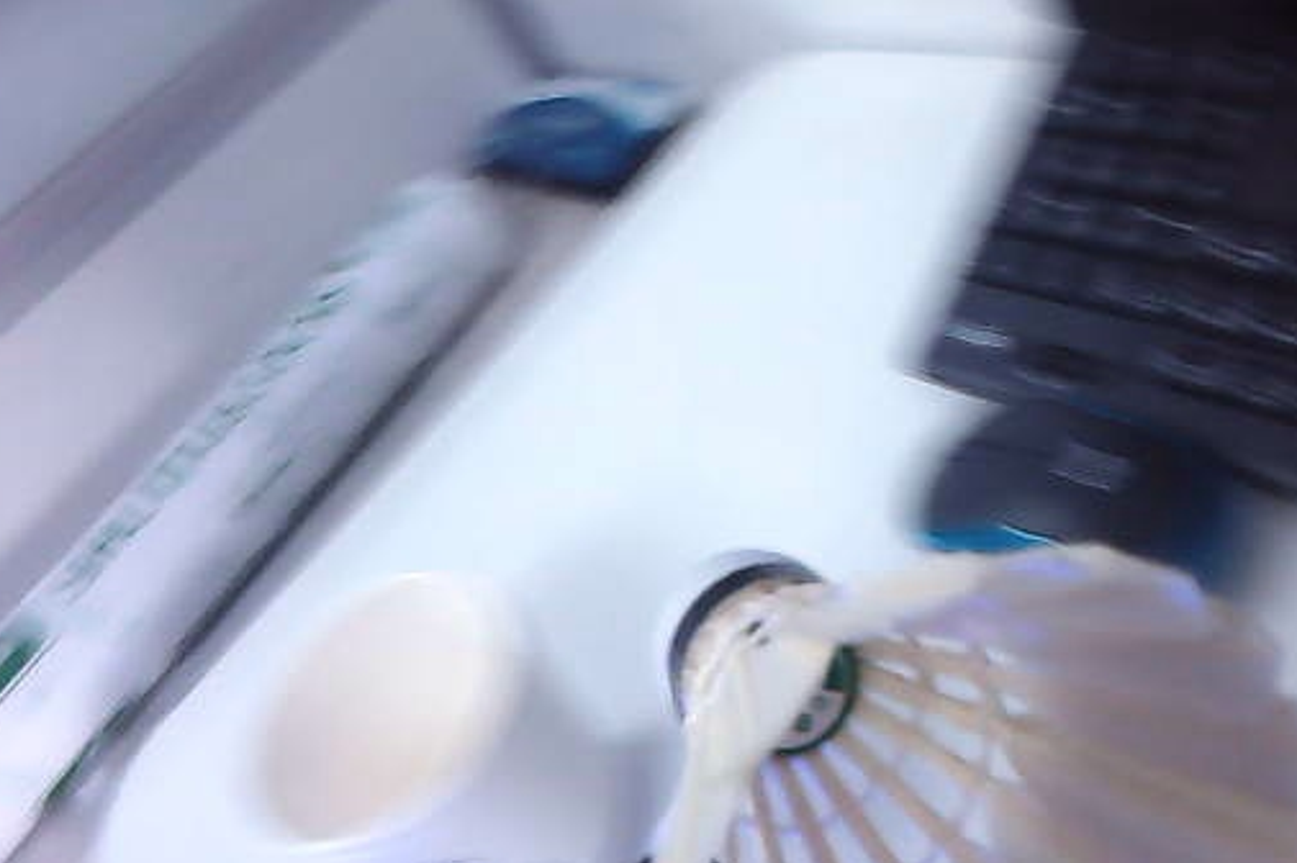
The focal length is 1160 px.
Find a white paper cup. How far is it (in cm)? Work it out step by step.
Location: (425, 758)
Edges: (288, 677), (612, 793)
Size in pixels = sqrt((612 - 288)**2 + (793 - 677)**2) = 344 px
True size ~ 9.0 cm
Distance from the camera = focal length * true size / size in pixels = 1160 * 9.0 / 344 = 30.3 cm
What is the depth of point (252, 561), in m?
0.574
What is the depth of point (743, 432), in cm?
42.9
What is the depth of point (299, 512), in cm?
59.0
